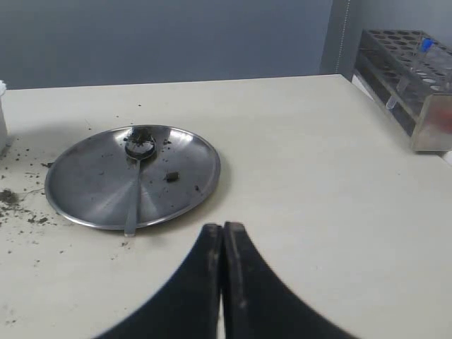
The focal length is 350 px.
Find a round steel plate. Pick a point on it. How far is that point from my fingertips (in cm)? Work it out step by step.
Where the fingertips would meet: pixel (223, 248), depth ≈ 12.0 cm
Round steel plate: pixel (92, 177), depth ≈ 42.8 cm
Forward = object depth - fingertip depth = 42.8 - 12.0 = 30.8 cm
Right of the fingertips ≈ -16.1 cm
Down from the fingertips ≈ -0.5 cm
Distance = √(forward² + right² + down²) = √(30.8² + (-16.1)² + (-0.5)²) = 34.8 cm
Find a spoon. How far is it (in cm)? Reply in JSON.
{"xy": [135, 185], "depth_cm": 41.5}
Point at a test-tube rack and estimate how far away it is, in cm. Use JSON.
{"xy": [413, 80], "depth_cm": 47.9}
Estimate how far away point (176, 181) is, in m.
0.423
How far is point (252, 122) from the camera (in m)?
0.558
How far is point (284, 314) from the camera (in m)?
0.066
